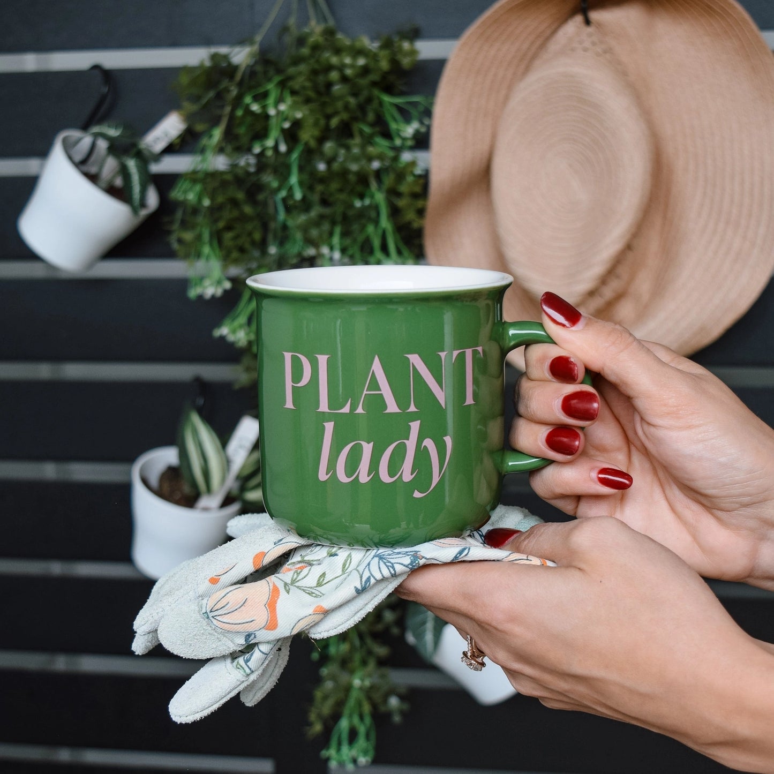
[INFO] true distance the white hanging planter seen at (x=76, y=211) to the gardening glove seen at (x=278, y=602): 13.3 inches
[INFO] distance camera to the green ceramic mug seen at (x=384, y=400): 16.4 inches
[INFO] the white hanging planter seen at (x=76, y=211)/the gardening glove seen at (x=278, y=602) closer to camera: The gardening glove
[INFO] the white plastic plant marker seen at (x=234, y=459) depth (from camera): 27.6 inches
